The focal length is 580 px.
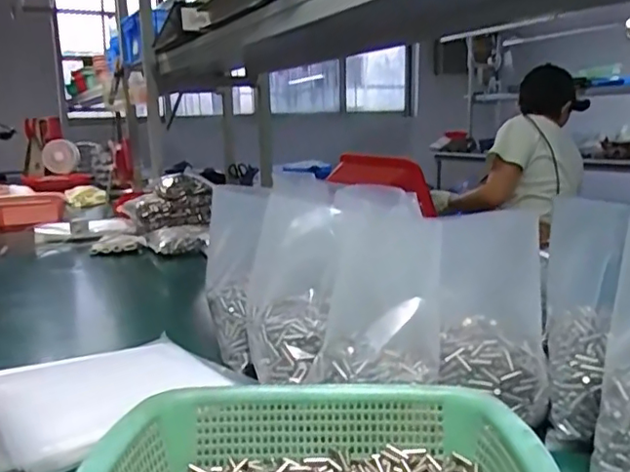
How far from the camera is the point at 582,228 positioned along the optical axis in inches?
21.66

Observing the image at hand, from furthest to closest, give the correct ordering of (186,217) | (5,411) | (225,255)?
(186,217) > (225,255) > (5,411)

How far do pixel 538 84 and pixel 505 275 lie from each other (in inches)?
53.42

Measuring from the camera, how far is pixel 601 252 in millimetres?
520

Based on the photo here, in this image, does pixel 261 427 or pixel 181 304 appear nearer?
pixel 261 427

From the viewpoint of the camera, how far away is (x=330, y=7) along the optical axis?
2.503ft

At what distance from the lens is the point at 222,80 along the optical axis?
169.6cm

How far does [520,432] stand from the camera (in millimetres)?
410

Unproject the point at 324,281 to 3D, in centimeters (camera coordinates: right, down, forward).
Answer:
(1.0, 5.0, 64.5)

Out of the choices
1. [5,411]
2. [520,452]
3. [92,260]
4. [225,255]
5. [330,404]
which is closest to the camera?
[520,452]

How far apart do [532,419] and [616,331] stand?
0.394 ft

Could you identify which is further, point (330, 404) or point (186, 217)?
point (186, 217)

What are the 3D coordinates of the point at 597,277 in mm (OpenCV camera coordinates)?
(254, 37, 525)

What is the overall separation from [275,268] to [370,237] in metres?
0.135

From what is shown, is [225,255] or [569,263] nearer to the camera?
[569,263]

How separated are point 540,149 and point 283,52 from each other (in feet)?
2.632

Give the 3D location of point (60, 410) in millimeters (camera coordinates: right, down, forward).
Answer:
(-247, 169, 567)

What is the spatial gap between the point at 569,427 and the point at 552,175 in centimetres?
116.4

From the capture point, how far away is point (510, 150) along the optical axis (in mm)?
1620

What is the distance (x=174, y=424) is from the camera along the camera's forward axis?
0.484 m

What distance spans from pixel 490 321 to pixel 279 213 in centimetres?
26.5

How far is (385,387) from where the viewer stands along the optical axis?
0.502m

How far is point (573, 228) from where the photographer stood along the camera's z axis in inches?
22.15
